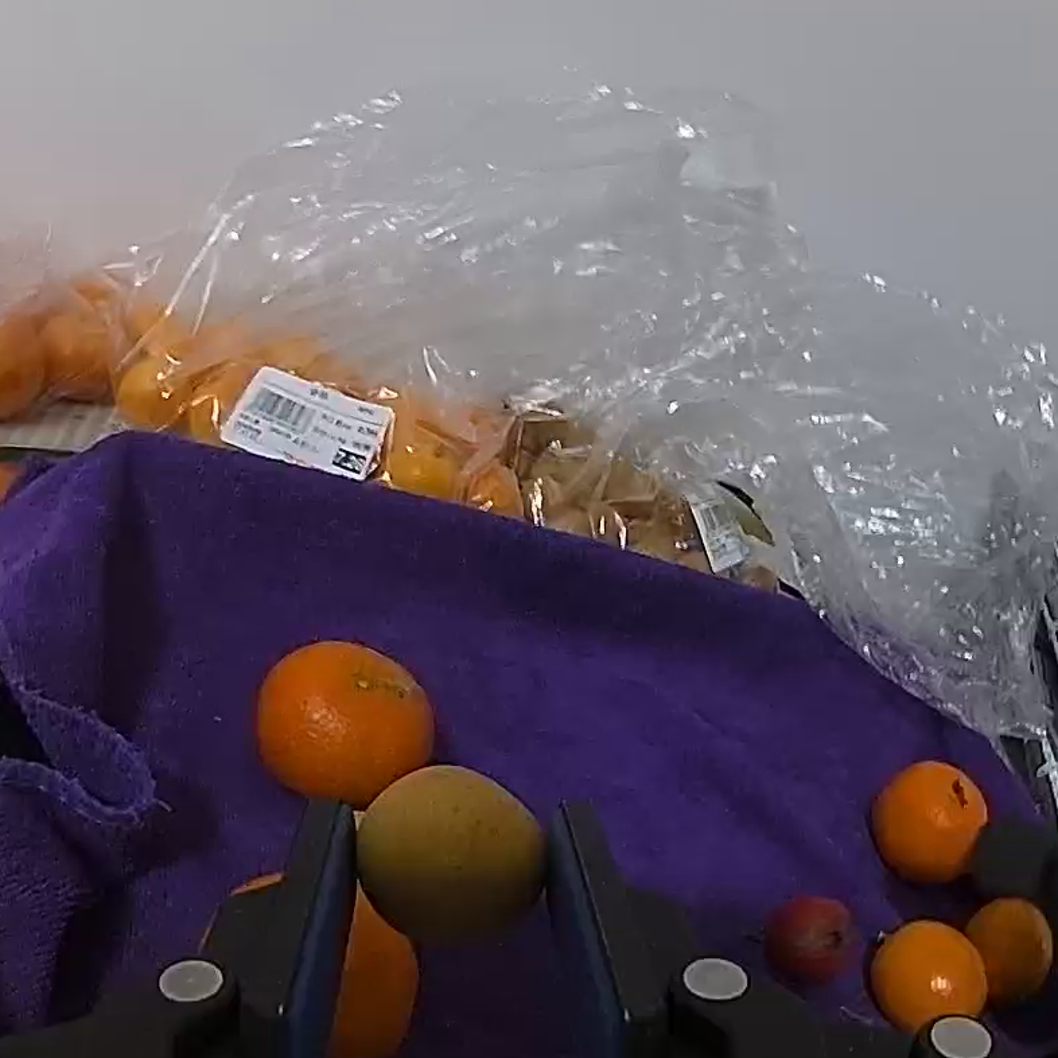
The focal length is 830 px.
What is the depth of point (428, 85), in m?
0.333
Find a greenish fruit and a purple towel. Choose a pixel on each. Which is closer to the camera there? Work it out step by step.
Greenish fruit: at (447, 854), depth ~ 10.9 cm
Purple towel: at (676, 700), depth ~ 27.6 cm
Compare the depths: 10.9 < 27.6
Closer: greenish fruit
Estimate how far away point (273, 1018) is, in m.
0.072
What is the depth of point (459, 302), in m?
0.338
